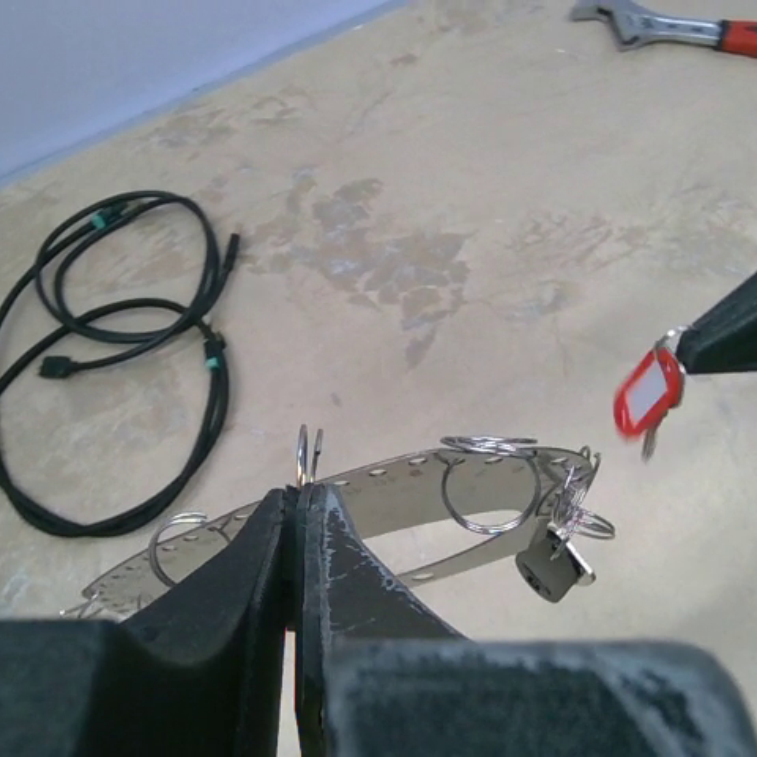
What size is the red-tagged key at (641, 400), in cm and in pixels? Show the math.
True size ~ 3.5 cm
Edge pixels: (616, 428), (677, 362)
Size in the image = sqrt((677 - 616)**2 + (428 - 362)**2) = 90 px
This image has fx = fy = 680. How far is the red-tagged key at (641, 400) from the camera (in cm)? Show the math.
Depth = focal length * true size / size in the image = 680 * 3.5 / 90 = 26.4 cm
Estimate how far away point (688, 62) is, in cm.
56.6
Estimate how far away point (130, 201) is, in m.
0.54
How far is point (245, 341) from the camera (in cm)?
46.4
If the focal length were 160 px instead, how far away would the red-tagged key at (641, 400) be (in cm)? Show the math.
Depth = focal length * true size / size in the image = 160 * 3.5 / 90 = 6.2 cm
